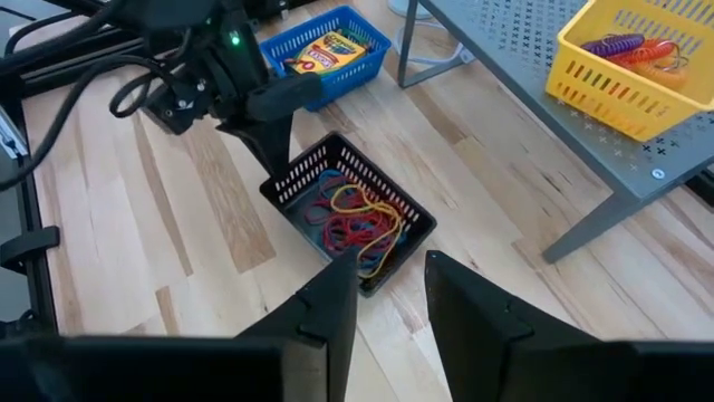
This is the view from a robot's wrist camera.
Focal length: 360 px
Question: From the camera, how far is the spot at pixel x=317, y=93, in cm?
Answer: 28.7 centimeters from the camera.

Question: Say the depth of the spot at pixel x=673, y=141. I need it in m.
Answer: About 0.295 meters.

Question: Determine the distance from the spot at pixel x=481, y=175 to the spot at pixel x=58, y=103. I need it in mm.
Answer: Somewhere around 613 millimeters.

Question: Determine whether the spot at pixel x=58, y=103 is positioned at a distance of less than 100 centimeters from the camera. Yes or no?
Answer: yes

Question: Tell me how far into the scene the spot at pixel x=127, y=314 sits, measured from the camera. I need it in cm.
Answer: I'd say 38.3 centimeters.

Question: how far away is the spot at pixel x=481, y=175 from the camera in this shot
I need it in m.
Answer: About 0.464 meters.

